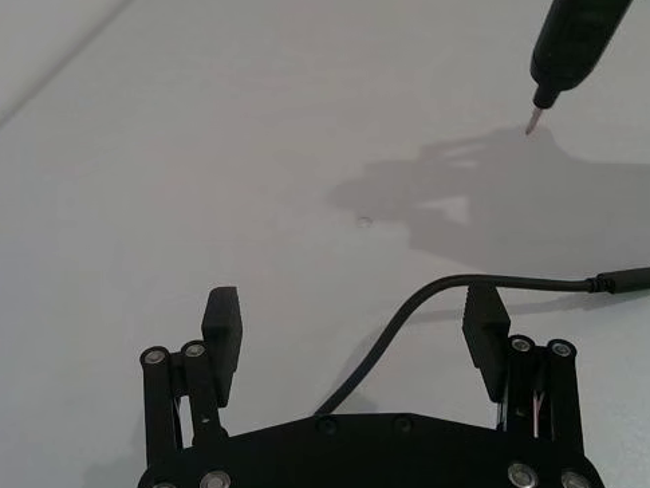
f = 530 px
From the look of it, point (40, 176) is 31.7 centimeters from the camera.
From the look of it, point (371, 353) is 22.3 centimeters from the camera.
From the look of it, point (294, 164) is 29.5 centimeters from the camera.
